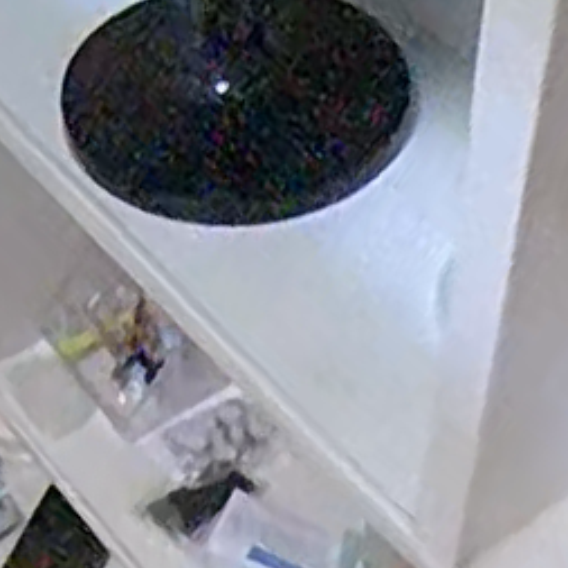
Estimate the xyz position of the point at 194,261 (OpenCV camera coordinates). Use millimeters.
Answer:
(-36, -9, 525)

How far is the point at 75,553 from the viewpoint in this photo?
47.49 inches

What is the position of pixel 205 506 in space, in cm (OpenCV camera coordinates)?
(-5.2, 14.6, 84.0)

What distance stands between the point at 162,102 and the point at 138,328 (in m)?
0.387

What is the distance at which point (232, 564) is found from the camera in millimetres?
796

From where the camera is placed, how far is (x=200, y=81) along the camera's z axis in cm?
56.7

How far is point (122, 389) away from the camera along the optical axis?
91.2 centimetres

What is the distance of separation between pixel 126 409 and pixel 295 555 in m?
0.175

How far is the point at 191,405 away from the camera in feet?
2.941

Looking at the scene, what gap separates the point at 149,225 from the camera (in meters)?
0.532

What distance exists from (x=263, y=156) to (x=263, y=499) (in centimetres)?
33.8

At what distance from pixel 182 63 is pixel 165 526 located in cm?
37.2

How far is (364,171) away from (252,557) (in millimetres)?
339

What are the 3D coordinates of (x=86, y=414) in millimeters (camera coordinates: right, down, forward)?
(-141, 93, 913)

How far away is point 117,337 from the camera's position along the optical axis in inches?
36.75

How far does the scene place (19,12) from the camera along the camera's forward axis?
2.412 feet

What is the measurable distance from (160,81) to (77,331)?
15.77 inches

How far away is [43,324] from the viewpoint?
0.943m
